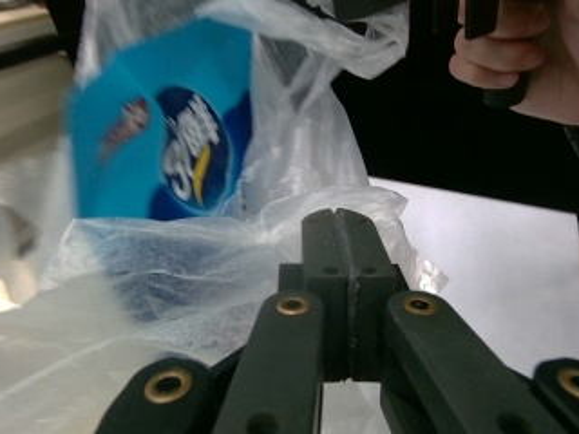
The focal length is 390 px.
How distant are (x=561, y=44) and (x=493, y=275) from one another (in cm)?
22.8

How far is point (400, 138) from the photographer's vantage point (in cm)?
97.7

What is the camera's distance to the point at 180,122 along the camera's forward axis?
0.19 m

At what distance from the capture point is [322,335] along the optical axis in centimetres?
6.5

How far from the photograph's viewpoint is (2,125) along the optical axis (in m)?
1.43

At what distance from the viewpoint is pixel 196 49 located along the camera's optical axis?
0.20 metres

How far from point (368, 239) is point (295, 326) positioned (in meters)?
0.04

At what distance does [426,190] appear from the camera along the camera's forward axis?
0.49m

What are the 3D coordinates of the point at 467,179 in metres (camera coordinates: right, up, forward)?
(0.470, 0.098, 1.022)

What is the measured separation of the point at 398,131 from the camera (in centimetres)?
96.8

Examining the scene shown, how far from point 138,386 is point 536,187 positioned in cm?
119.2

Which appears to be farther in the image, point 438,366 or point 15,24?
point 15,24

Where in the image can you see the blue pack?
[158,136]

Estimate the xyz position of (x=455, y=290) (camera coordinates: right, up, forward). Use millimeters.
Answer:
(155, -69, 364)

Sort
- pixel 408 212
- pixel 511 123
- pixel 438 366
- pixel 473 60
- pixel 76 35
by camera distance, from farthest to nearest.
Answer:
pixel 76 35
pixel 511 123
pixel 408 212
pixel 473 60
pixel 438 366

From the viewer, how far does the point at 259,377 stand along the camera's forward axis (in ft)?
0.18

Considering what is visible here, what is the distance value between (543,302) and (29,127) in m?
1.76

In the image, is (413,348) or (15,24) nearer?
(413,348)
